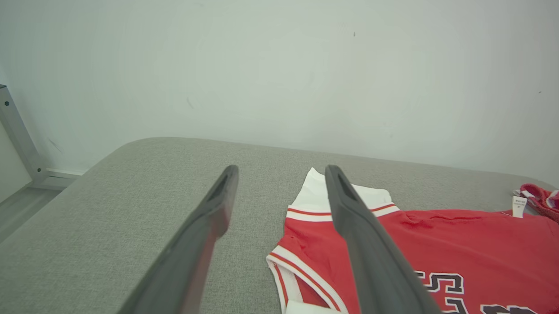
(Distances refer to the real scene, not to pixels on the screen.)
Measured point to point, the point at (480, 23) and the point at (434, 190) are 42.9 cm apart.
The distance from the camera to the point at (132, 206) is 28.1 cm.
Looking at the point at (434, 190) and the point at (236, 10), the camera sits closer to the point at (434, 190).
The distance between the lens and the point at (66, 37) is 48.6 cm.
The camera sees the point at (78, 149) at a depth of 64.1 cm.
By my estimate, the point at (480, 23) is 47.3 cm from the camera.
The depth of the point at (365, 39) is 49.4 cm.
